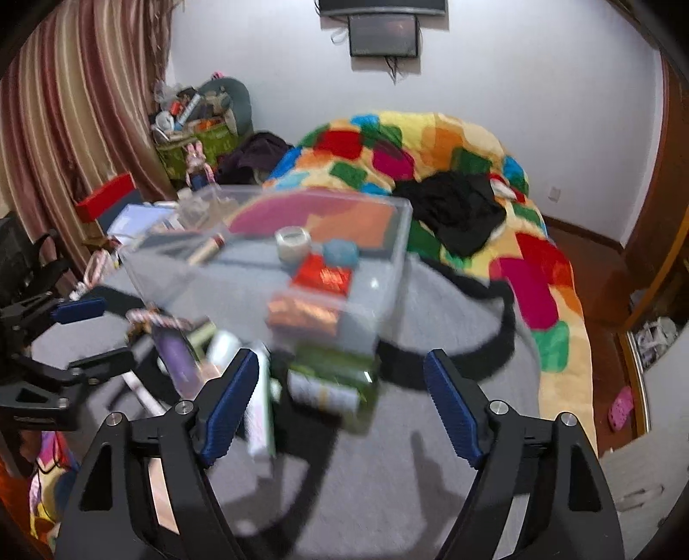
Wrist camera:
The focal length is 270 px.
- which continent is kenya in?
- kenya is in africa.
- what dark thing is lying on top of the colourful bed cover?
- a crumpled black cloth
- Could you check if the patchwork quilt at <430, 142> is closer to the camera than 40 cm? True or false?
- false
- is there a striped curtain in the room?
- yes, on the left
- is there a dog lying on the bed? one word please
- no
